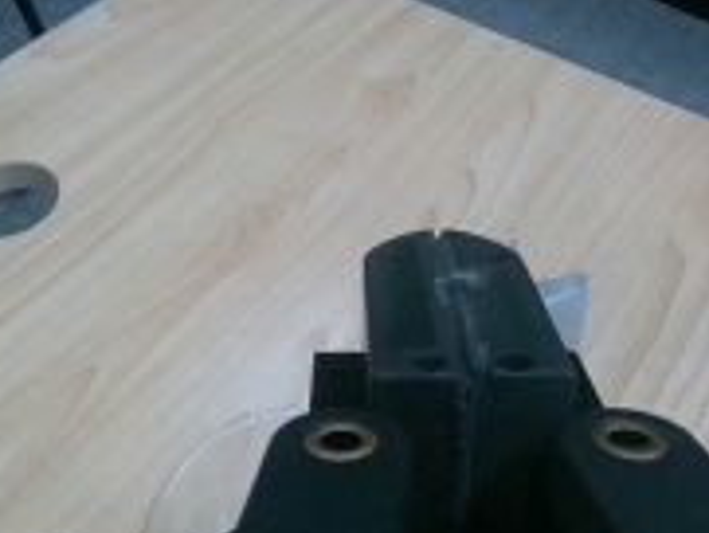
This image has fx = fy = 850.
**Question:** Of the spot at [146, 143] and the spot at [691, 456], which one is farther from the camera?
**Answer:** the spot at [146, 143]

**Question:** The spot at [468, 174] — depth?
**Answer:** 16.1 inches

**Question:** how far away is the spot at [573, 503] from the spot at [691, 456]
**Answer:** 0.4 inches

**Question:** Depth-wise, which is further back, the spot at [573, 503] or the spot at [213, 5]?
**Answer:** the spot at [213, 5]

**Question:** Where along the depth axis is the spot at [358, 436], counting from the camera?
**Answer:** 3.0 inches

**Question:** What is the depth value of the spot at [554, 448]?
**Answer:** 3.0 inches

